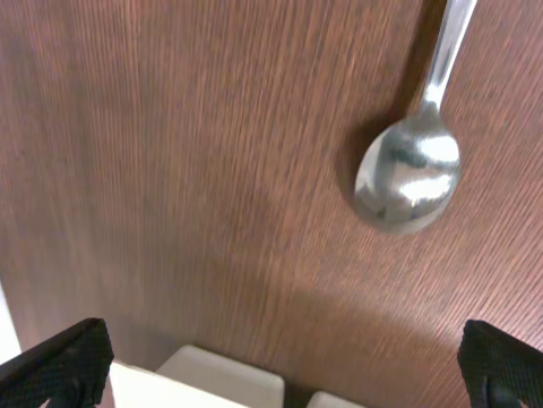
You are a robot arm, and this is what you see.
Aiming the tool tip at the metal handle without moving forward requires 64 mm to the right and 72 mm up.
To line up with the shiny metal utensil, the gripper must shift right.
Only counting the approach direction, the shiny metal utensil is forward of the fingertip plane by 83 mm.
The metal handle lies ahead of the gripper tips, along the gripper axis, by 76 mm.
Seen from the wrist camera, the shiny metal utensil sits off the gripper axis vertically, at 14 mm up.
